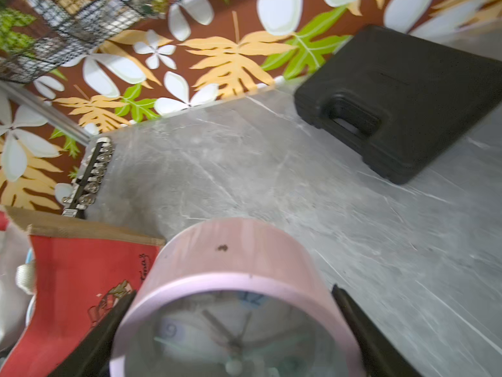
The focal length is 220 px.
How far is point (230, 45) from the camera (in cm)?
48.4
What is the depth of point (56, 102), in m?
0.714
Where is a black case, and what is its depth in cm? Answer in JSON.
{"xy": [412, 90], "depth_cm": 31.9}
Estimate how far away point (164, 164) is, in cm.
58.6
